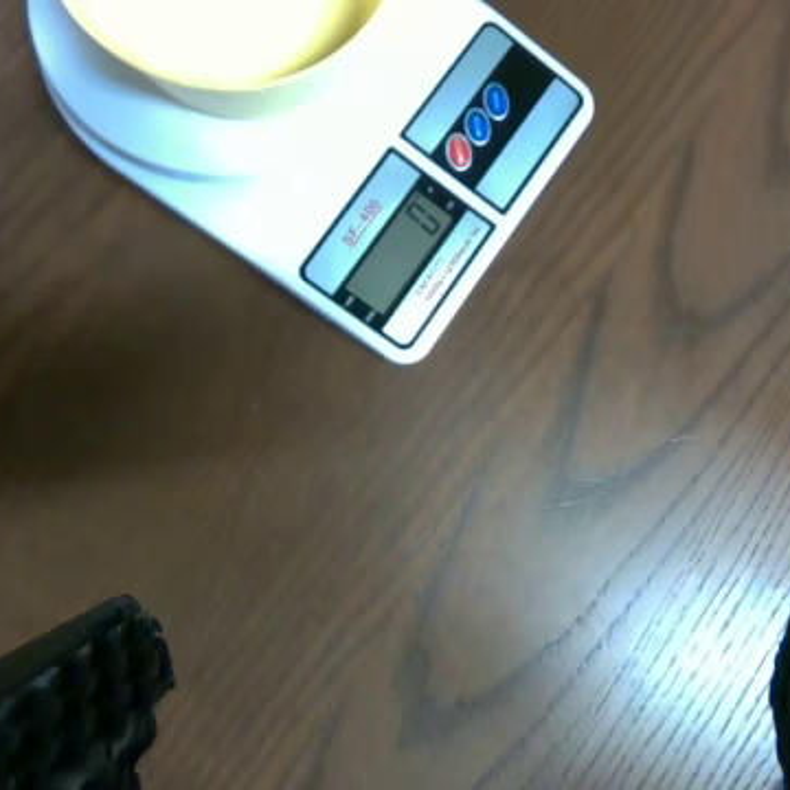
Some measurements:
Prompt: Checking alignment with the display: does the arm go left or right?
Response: left

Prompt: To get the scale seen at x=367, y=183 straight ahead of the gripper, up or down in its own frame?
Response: up

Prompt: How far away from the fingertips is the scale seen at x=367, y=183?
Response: 23.9 centimeters

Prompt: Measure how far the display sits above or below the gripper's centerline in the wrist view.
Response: up: 0.2 centimeters

